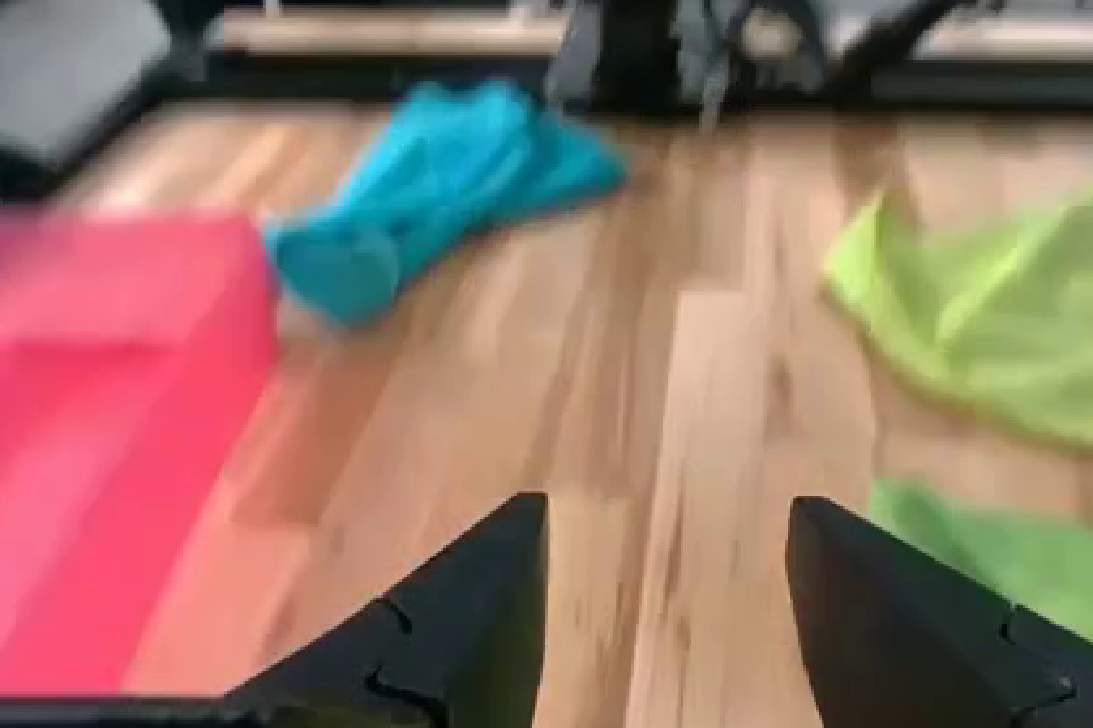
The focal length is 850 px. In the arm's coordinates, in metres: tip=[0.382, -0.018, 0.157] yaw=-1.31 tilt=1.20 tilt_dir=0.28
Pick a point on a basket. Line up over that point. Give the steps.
Basket: pixel (1, 460)
Where the gripper would land: below the picture
Offset right in the picture ≈ -0.293 m
Offset up in the picture ≈ 0.191 m
Picture right, in the arm's axes = (cos(yaw), sin(yaw)) = (cos(-1.31), sin(-1.31)) = (0.258, -0.966)
Picture up, in the arm's axes = (-sin(yaw), cos(yaw)) = (0.966, 0.258)
Move = offset right · picture right + offset up · picture up = -0.293 · (0.258, -0.966) + 0.191 · (0.966, 0.258) = (0.109, 0.332) m
Target = tip + move = (0.382, -0.018) + (0.109, 0.332) = (0.491, 0.314) m
Length of the move = √(0.109² + 0.332²) = 0.349 m
Lined up before moving (within 0.02 m)? 0.349 ≥ 0.02, so no
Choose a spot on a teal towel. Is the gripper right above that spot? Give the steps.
Teal towel: pixel (429, 189)
Where the gripper would land: below the picture
Offset right in the picture ≈ -0.122 m
Offset up in the picture ≈ 0.367 m
Picture right, in the arm's axes = (cos(yaw), sin(yaw)) = (cos(-1.31), sin(-1.31)) = (0.258, -0.966)
Picture up, in the arm's axes = (-sin(yaw), cos(yaw)) = (0.966, 0.258)
Move = offset right · picture right + offset up · picture up = -0.122 · (0.258, -0.966) + 0.367 · (0.966, 0.258) = (0.323, 0.213) m
Target = tip + move = (0.382, -0.018) + (0.323, 0.213) = (0.705, 0.195) m
Length of the move = √(0.323² + 0.213²) = 0.387 m
Lined up (within 0.02 m)? 0.387 ≥ 0.02, so no
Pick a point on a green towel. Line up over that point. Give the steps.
Green towel: pixel (1073, 306)
Where the gripper would land: below the picture
Offset right in the picture ≈ 0.211 m
Offset up in the picture ≈ 0.274 m
Picture right, in the arm's axes = (cos(yaw), sin(yaw)) = (cos(-1.31), sin(-1.31)) = (0.258, -0.966)
Picture up, in the arm's axes = (-sin(yaw), cos(yaw)) = (0.966, 0.258)
Move = offset right · picture right + offset up · picture up = 0.211 · (0.258, -0.966) + 0.274 · (0.966, 0.258) = (0.319, -0.133) m
Target = tip + move = (0.382, -0.018) + (0.319, -0.133) = (0.701, -0.151) m
Length of the move = √(0.319² + (-0.133)²) = 0.346 m
Lined up before moving (within 0.02 m)? 0.346 ≥ 0.02, so no
